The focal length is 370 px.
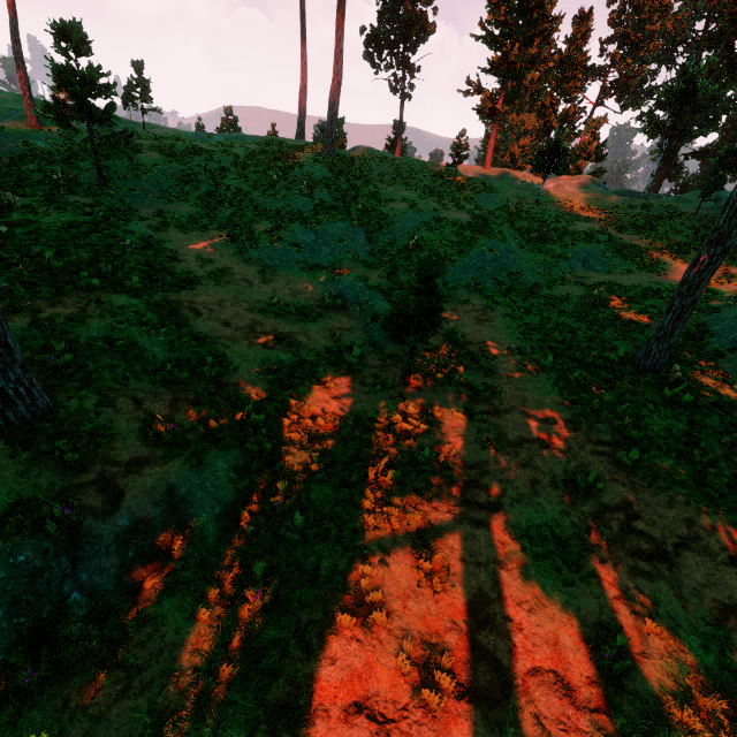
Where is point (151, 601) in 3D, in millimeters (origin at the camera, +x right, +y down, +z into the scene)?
(-2987, 3209, 5070)

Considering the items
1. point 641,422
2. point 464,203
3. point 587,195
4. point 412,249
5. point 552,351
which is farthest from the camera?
point 587,195

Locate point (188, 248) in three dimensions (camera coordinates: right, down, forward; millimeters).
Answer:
(-7523, -5023, 15383)

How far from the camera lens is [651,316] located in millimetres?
14312

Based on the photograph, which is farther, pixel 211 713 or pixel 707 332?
pixel 707 332

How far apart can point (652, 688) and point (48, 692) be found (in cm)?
762

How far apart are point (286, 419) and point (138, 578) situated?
12.6 ft

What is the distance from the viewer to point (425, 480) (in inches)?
293

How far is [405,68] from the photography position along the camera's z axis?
40.1 m

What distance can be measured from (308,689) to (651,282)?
2061 centimetres

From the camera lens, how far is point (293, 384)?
952 centimetres

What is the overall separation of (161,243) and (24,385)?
10.9 meters

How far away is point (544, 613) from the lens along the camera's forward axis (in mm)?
5688

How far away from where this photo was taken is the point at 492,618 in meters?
5.55

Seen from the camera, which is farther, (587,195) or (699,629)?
(587,195)

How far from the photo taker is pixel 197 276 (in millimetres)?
13258

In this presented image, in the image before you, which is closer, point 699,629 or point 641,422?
point 699,629

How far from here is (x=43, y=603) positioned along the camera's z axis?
471 cm

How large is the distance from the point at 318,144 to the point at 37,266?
27.1 m

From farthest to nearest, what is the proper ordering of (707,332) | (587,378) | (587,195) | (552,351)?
(587,195) → (707,332) → (552,351) → (587,378)

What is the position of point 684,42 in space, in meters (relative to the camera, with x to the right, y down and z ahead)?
(46.59, -48.12, 54.31)

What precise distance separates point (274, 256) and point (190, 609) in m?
13.7

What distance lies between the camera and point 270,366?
9.71 m
